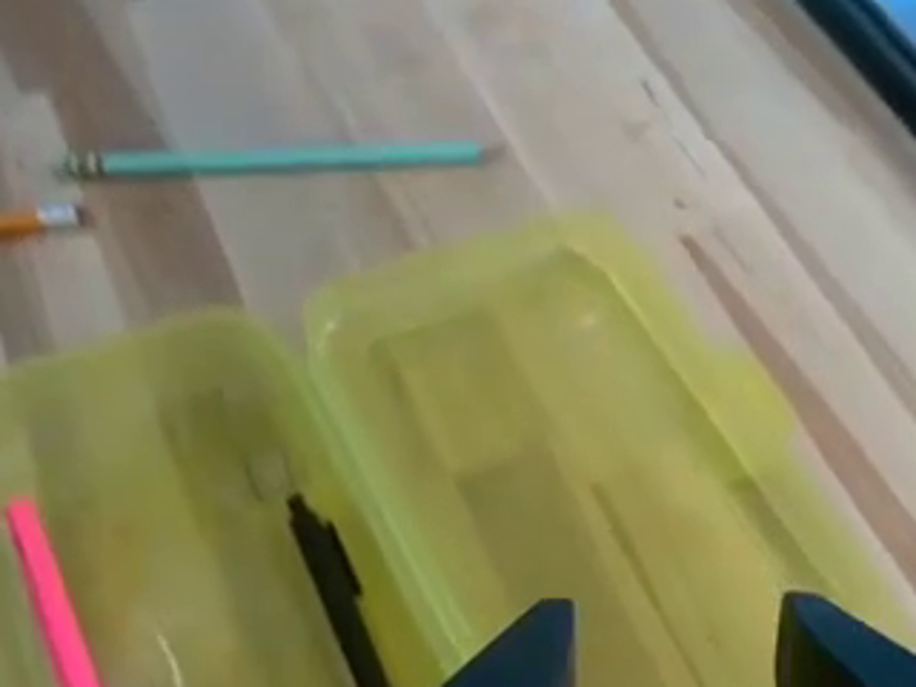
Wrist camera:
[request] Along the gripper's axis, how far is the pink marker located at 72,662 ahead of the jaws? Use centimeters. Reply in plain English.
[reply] For the fingertips to be even with the pink marker located at 72,662, the arm must advance 15.2 cm.
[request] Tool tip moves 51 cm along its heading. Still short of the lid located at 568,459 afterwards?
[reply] No.
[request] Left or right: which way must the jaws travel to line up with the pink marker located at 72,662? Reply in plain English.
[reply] Aligning the TCP with the pink marker located at 72,662 requires a shift to the left.
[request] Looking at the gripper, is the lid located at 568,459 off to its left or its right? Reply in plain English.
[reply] Aligning the TCP with the lid located at 568,459 requires a shift to the left.
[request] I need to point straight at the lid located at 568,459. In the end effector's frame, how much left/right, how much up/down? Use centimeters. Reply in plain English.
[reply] In the gripper frame, pointing the fingers straight at the lid located at 568,459 calls for a shift of 1.7 cm to the left and 6.1 cm down.
